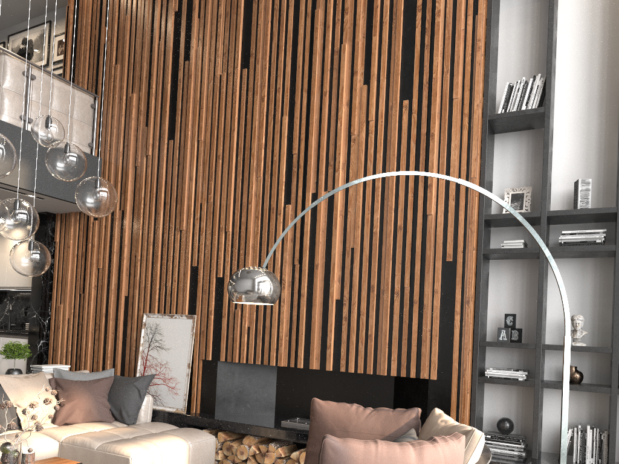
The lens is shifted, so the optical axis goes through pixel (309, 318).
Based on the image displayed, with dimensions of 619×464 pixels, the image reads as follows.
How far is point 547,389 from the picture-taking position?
169 inches

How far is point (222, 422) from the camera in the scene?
501cm

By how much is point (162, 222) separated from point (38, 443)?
102 inches

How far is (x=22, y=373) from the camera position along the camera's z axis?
17.3ft

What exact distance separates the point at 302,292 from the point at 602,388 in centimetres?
252

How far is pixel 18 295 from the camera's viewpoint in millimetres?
7634

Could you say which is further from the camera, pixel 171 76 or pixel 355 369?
pixel 171 76

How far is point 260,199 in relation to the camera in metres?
5.12

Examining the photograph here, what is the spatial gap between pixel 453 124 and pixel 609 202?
136cm

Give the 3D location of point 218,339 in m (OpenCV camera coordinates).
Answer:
(-0.91, 0.22, 5.30)

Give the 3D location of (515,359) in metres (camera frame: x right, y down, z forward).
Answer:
(1.72, 0.35, 4.43)

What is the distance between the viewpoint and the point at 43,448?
4.22 metres

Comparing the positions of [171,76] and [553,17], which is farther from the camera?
[171,76]

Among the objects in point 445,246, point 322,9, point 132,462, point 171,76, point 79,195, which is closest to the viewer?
point 79,195

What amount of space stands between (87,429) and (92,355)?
1.66 metres

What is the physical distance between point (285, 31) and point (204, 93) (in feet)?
3.45

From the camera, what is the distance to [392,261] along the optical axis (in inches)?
176

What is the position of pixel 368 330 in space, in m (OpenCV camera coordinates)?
(0.51, 0.10, 4.54)

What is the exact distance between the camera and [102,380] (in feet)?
17.1

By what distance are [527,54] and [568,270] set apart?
6.18 ft

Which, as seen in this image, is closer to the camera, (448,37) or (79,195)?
(79,195)

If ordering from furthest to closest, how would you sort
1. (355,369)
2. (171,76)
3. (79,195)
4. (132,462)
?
(171,76), (355,369), (132,462), (79,195)

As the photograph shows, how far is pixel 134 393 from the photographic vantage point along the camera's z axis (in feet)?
16.9
